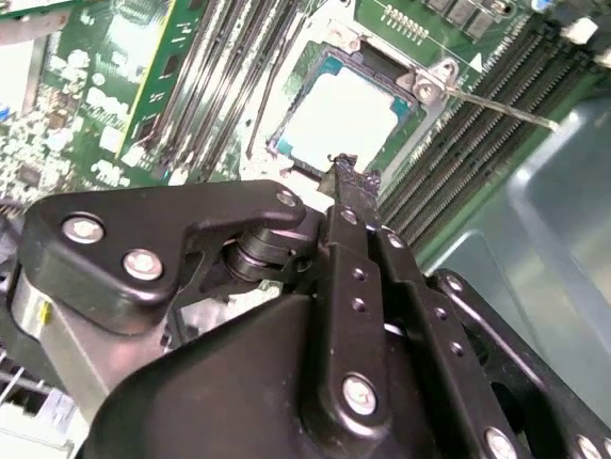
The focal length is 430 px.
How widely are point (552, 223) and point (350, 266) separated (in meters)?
0.134

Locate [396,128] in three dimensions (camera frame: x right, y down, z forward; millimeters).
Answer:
(44, -49, 203)

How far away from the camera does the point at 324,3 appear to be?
0.571 feet

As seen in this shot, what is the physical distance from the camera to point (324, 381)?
6.2 cm

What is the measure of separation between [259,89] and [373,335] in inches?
5.91

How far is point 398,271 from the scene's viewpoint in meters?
0.109

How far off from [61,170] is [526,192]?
24.4cm

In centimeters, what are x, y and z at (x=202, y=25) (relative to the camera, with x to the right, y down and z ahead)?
(-4.4, -8.7, 17.9)

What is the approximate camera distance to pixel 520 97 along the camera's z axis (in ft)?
0.631

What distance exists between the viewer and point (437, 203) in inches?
8.97

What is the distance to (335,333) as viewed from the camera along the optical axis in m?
0.072

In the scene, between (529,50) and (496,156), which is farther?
(496,156)

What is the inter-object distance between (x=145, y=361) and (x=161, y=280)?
13 mm

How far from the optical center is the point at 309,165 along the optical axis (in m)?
0.216

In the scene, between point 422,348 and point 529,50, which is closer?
point 422,348

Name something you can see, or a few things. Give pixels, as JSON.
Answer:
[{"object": "locking lever", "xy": [500, 109]}]

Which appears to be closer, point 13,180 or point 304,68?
point 304,68

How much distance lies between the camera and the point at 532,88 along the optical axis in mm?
189
